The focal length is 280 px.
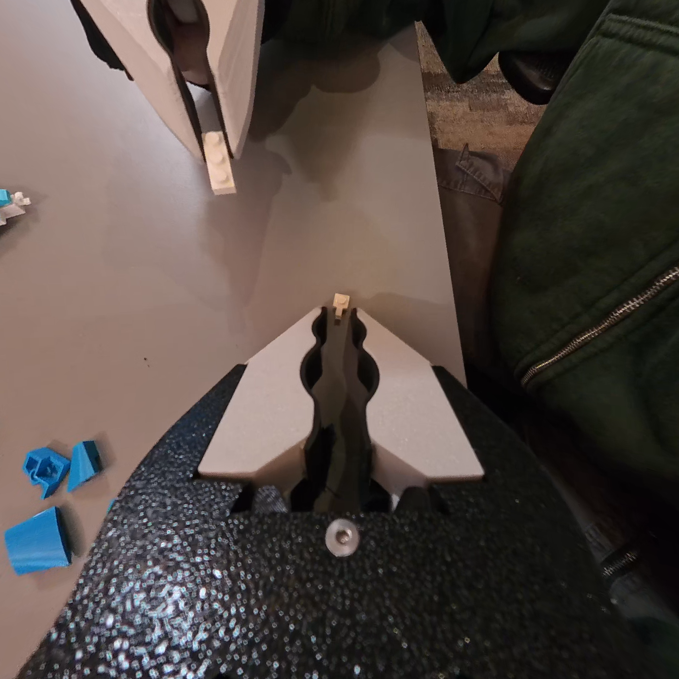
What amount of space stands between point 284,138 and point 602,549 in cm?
37.0

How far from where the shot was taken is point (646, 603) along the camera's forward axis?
19.1 centimetres

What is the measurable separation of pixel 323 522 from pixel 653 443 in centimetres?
19.5

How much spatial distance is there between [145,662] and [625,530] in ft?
1.006

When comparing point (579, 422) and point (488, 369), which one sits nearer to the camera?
point (579, 422)

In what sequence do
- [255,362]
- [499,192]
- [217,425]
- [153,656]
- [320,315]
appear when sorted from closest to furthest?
[153,656] → [217,425] → [255,362] → [320,315] → [499,192]

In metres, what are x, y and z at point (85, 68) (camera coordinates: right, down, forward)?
(-0.180, -0.192, 0.202)

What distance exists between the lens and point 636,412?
155 mm

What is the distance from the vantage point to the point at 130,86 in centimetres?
19.9

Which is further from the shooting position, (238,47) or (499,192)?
(499,192)

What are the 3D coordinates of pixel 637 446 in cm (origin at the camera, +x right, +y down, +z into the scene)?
(16.2, 5.8, 15.5)

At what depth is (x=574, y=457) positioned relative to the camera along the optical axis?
23.7 cm

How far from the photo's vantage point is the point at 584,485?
23.0 centimetres

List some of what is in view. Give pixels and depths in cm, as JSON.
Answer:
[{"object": "grey table", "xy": [128, 294], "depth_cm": 15.5}, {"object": "small white clip plate", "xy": [340, 304], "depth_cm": 15.2}]

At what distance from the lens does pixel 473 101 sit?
117.9cm

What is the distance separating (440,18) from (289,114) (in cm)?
16.6

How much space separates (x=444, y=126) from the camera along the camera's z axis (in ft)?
3.732

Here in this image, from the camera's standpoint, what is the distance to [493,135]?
113.3 cm
